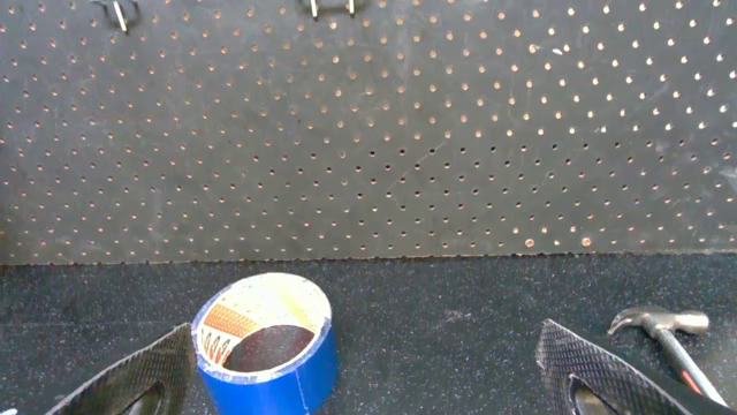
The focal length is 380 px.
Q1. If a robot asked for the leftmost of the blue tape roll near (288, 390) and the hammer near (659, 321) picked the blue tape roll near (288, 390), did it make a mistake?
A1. No.

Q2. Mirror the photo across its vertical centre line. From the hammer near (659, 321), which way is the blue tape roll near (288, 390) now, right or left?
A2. Right.

